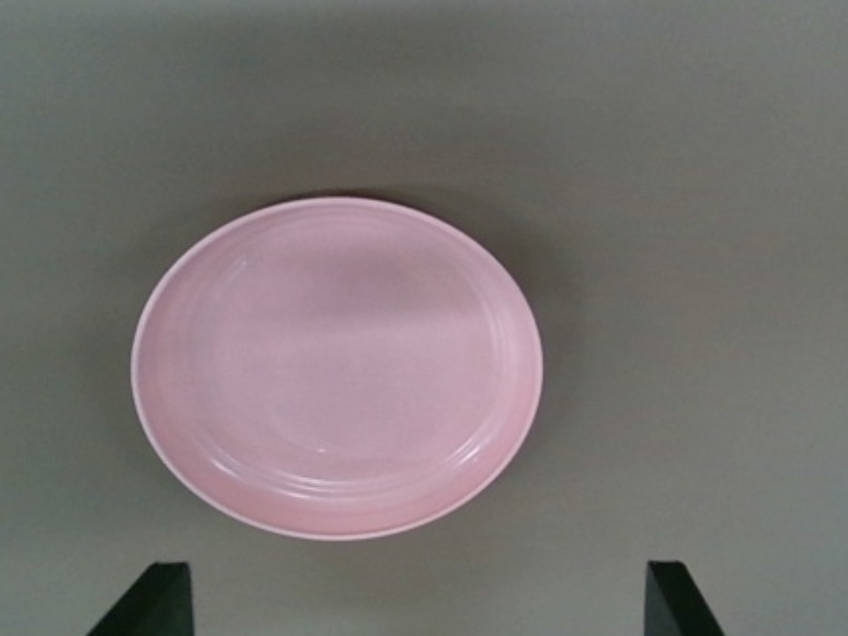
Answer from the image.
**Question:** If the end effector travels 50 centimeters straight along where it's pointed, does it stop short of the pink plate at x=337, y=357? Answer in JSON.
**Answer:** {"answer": false}

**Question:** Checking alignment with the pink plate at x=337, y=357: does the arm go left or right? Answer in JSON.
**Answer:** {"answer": "left"}

